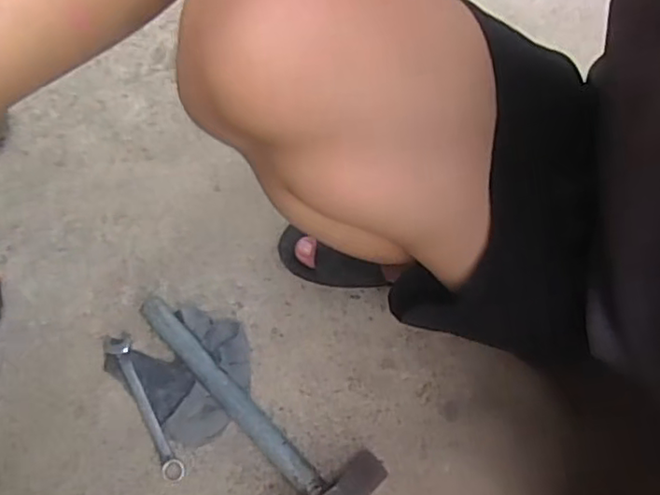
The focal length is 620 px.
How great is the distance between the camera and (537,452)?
59.4cm

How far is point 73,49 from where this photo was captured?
13.09 inches

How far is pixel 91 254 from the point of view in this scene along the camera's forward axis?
70.8cm

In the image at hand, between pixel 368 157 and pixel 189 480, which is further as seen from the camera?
pixel 189 480

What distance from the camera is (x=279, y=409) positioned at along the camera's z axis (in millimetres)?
627

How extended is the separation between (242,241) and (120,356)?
0.18 meters

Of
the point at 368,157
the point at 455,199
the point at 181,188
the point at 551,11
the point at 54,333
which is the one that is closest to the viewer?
the point at 368,157

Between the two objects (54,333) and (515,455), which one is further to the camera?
(54,333)

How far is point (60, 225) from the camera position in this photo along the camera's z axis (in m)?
0.71

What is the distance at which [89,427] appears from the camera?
623 mm

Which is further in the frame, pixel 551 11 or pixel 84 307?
pixel 551 11

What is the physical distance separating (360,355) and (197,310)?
0.18 metres

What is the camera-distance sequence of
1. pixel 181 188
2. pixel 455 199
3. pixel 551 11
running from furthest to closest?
pixel 551 11, pixel 181 188, pixel 455 199

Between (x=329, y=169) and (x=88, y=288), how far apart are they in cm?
47.3

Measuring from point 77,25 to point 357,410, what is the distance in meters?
0.44

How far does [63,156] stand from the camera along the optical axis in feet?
2.51

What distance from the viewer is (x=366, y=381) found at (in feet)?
2.10

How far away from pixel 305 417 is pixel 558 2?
0.63 meters

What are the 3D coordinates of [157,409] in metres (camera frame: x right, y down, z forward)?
(-0.175, 0.164, 0.613)

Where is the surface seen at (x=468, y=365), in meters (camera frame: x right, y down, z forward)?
(0.143, 0.123, 0.637)

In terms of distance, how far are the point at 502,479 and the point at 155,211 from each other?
0.48 m

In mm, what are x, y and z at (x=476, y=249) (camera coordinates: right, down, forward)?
(89, 2, 378)

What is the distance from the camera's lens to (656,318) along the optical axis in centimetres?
30.6
